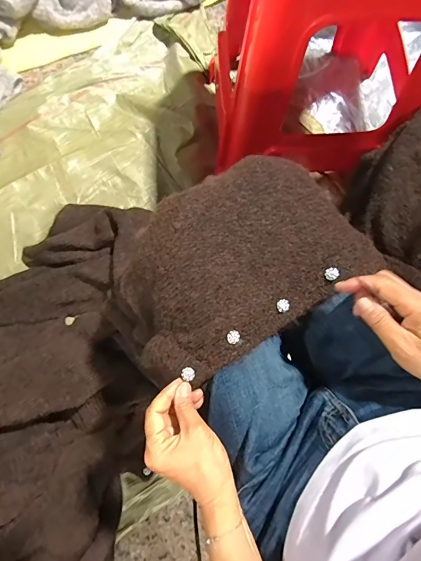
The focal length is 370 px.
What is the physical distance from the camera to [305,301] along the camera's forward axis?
0.42 meters

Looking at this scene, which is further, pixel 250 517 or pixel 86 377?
pixel 86 377

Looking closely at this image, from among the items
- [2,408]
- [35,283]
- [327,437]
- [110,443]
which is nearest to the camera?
[327,437]

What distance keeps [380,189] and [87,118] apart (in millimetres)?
743

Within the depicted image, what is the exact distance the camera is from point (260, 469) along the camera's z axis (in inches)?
15.22

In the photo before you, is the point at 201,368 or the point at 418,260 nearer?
the point at 201,368

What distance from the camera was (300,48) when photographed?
0.56 m

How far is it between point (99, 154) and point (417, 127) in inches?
28.03

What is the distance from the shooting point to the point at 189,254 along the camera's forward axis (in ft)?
1.37

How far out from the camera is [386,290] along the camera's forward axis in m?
0.35

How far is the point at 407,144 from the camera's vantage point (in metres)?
0.68

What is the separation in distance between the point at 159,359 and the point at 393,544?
0.881ft

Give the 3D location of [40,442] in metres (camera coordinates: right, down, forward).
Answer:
(-0.288, 0.275, 0.625)

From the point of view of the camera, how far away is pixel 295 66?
1.885ft

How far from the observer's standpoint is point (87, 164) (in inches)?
36.49

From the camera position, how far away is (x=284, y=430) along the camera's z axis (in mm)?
405

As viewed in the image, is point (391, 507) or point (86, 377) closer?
point (391, 507)

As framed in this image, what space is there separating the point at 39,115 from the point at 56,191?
220 millimetres

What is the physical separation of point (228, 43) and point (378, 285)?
67.5 centimetres

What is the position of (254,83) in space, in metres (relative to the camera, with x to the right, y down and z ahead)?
(0.076, -0.342, 0.638)

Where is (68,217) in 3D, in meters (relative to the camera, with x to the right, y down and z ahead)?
(-0.319, -0.142, 0.829)

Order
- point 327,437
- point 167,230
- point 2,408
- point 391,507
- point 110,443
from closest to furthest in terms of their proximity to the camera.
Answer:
point 391,507 → point 327,437 → point 167,230 → point 2,408 → point 110,443

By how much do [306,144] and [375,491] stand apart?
0.62 metres
